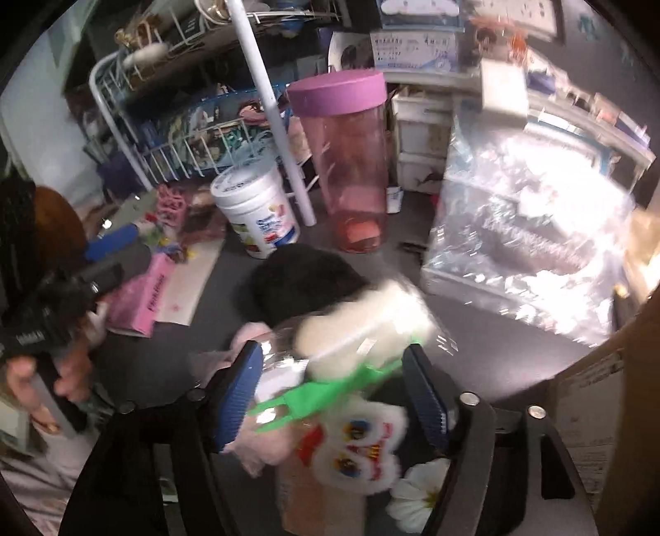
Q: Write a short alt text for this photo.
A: A gripper reaches toward a pile of small items on a cluttered dark desk with storage racks behind it.
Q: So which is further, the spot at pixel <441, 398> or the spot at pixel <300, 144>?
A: the spot at pixel <300, 144>
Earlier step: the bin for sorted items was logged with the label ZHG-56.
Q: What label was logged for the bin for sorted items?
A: ZHG-56
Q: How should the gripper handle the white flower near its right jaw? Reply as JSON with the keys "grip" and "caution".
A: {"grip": "light pinch", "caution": "avoid crushing or bending the petals"}
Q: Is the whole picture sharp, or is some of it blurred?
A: Some of it is blurred, including the items near the gripper's jaws.
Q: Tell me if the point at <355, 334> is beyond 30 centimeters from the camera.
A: no
